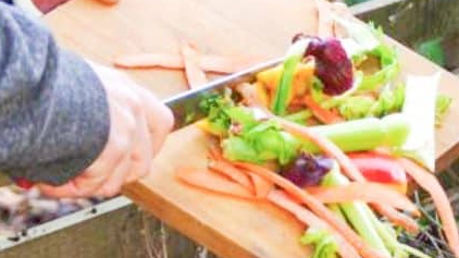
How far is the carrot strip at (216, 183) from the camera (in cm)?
238.1
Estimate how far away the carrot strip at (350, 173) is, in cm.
243.0
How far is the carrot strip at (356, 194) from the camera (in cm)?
238.5
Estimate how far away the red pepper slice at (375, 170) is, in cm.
246.5
